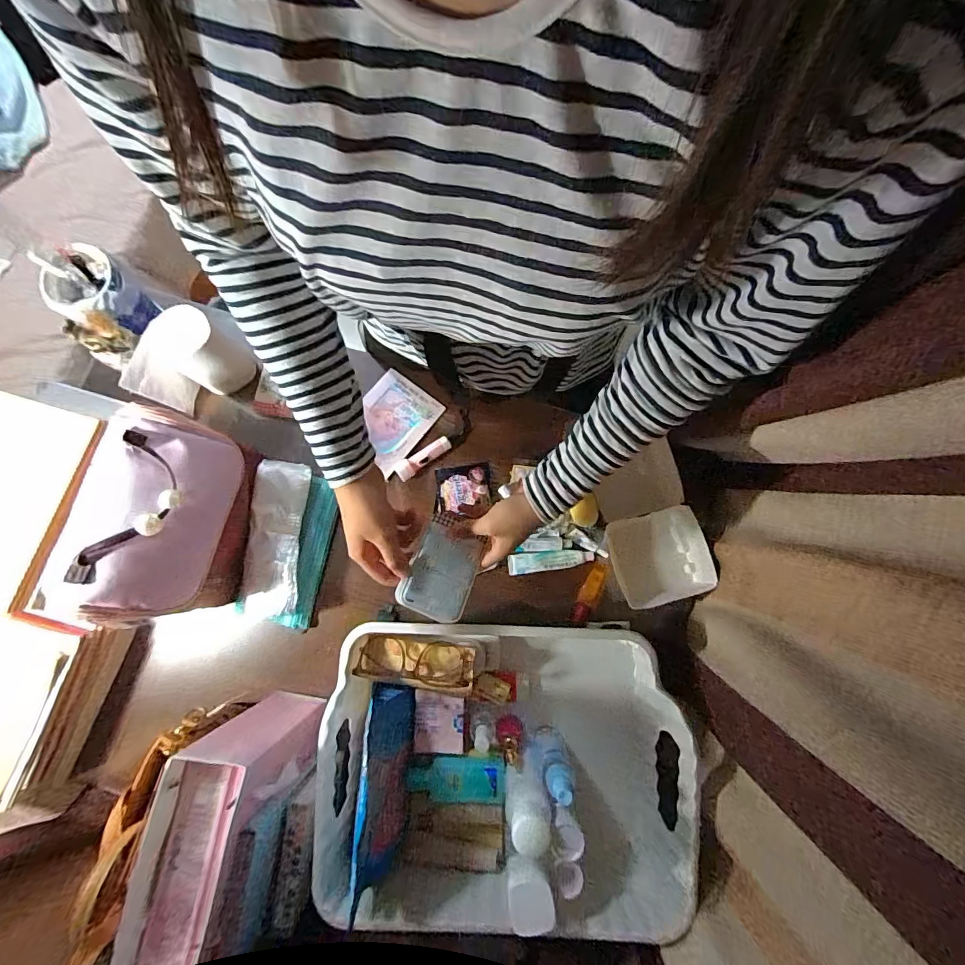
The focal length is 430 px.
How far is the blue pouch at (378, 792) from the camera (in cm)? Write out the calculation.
Opposite edges: (383, 684), (352, 928)
True size ≈ 28.8 cm
Apparent size = √((383 - 352)² + (928 - 684)²) = 246 px
Depth = focal length × true size / apparent size = 430 × 28.8 / 246 = 50.3 cm
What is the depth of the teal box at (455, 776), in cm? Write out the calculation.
Opposite edges: (407, 779), (504, 779)
True size ≈ 11.6 cm
Apparent size = 504 - 407 = 97 px
Depth = focal length × true size / apparent size = 430 × 11.6 / 97 = 51.4 cm
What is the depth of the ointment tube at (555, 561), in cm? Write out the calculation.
Opposite edges: (507, 566), (593, 555)
True size ≈ 12.6 cm
Apparent size = √((593 - 507)² + (566 - 555)²) = 87 px
Depth = focal length × true size / apparent size = 430 × 12.6 / 87 = 62.3 cm
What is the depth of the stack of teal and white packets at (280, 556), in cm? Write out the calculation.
Opposite edges: (303, 464), (278, 625)
True size ≈ 23.1 cm
Apparent size = √((303 - 278)² + (625 - 464)²) = 163 px
Depth = focal length × true size / apparent size = 430 × 23.1 / 163 = 60.9 cm
